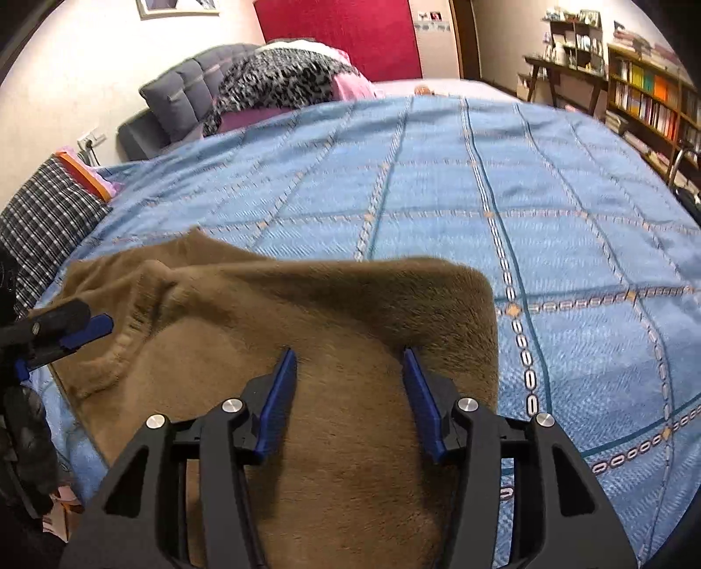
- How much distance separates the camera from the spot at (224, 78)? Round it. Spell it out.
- One hundred nine centimetres.
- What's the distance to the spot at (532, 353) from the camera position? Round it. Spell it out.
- Fourteen centimetres.
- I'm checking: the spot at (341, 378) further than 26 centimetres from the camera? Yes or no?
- No.
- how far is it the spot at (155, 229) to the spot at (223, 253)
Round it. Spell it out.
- Twenty-seven centimetres.
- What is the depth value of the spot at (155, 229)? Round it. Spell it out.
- Thirty-eight centimetres.
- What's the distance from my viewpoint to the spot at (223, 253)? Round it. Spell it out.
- Twenty-three centimetres.
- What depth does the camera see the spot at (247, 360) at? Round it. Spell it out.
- Fourteen centimetres.
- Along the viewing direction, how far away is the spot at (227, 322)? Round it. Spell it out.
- Fifteen centimetres.
